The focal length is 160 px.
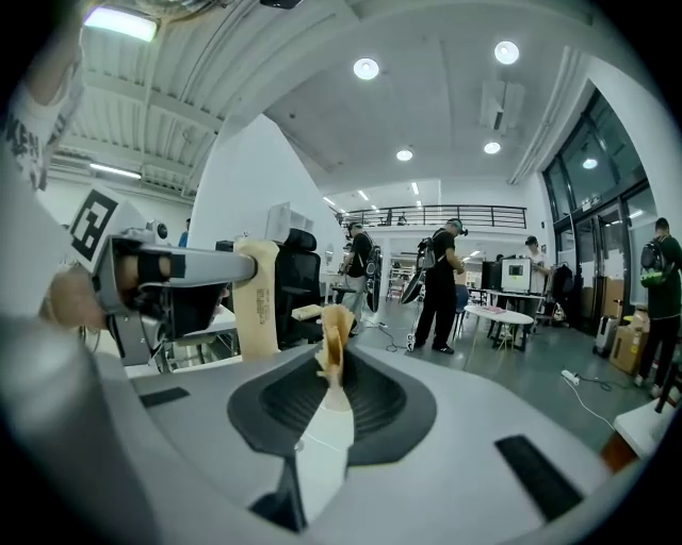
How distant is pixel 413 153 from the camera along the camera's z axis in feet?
16.277

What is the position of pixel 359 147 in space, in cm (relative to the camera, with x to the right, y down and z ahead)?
(81.2, -465.7, 534.7)

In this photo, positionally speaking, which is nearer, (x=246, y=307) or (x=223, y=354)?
(x=246, y=307)

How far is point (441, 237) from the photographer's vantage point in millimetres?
1599

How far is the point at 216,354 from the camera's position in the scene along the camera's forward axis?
3.552ft

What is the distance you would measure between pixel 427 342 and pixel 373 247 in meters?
1.510

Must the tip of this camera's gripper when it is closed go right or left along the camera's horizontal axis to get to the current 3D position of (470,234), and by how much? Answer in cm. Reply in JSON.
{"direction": "right", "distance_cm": 438.0}

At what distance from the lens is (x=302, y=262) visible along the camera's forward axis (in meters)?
1.463

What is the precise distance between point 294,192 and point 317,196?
793 millimetres

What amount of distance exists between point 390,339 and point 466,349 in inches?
39.85

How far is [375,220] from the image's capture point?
6.823 m

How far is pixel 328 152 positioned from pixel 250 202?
5256 mm

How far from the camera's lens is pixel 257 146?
2264 mm

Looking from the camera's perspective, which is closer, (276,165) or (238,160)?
(238,160)

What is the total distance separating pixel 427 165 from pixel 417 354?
6735 mm

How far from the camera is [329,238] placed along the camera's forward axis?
14.268 feet

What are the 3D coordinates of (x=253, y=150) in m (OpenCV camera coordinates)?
(-1.475, -2.011, 2.204)

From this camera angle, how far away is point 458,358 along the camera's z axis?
1404mm

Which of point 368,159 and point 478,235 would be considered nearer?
point 478,235

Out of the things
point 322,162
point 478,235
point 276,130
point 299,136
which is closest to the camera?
point 276,130

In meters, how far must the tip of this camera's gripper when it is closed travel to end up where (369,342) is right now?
2.014

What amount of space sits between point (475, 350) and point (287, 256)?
2.450m

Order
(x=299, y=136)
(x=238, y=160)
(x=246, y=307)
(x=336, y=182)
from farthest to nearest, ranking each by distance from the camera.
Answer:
(x=336, y=182) > (x=299, y=136) > (x=238, y=160) > (x=246, y=307)

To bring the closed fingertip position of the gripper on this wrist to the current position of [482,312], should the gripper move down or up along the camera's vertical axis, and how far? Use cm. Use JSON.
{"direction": "down", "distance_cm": 25.0}

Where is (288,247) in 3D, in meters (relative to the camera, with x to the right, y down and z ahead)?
(-0.446, -0.174, 1.372)

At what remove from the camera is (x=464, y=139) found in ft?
11.889

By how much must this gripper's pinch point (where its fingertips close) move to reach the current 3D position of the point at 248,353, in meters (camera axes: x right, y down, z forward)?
(-0.089, 0.040, 0.040)
